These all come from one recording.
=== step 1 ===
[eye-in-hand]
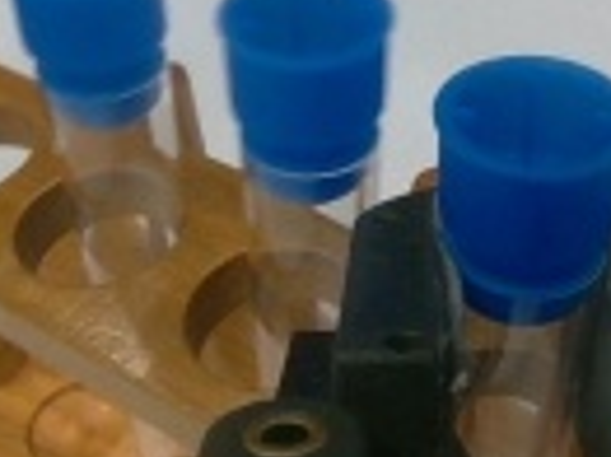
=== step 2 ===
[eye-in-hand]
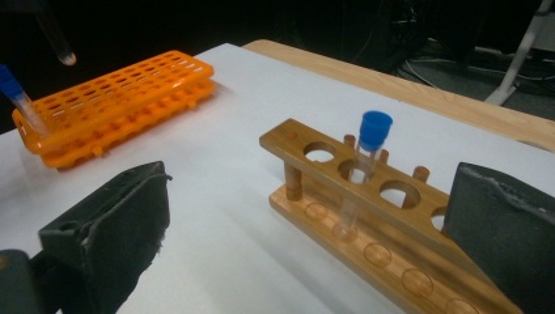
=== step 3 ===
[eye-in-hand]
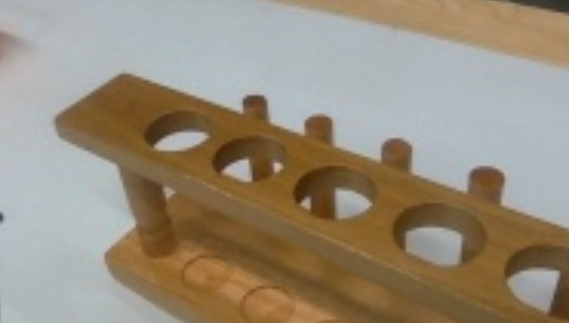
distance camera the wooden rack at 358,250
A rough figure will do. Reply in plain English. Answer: 168 millimeters or so.
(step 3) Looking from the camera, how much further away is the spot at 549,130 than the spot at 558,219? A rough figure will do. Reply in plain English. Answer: Looks like 46 millimeters.
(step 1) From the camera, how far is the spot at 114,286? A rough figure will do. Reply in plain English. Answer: 128 millimeters.
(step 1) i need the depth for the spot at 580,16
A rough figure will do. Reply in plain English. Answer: It's about 302 millimeters away.
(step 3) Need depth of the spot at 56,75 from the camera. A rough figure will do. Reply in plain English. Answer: 421 millimeters.
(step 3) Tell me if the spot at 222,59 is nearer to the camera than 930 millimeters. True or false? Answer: True.
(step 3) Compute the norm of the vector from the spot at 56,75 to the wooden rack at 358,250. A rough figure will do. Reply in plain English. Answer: My estimate is 312 millimeters.
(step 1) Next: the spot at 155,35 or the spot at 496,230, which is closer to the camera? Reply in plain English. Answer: The spot at 496,230 is in front.
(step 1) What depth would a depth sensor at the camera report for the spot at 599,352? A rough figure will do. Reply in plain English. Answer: Its depth is about 82 millimeters.
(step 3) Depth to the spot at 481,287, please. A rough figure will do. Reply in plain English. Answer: That's 156 millimeters.
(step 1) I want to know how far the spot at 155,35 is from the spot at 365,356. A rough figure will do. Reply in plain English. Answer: Around 53 millimeters, point to point.
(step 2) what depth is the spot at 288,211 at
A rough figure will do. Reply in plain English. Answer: About 251 millimeters from the camera.
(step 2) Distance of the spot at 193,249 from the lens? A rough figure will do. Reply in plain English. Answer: 247 millimeters.
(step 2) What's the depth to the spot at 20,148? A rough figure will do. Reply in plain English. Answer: 389 millimeters or so.
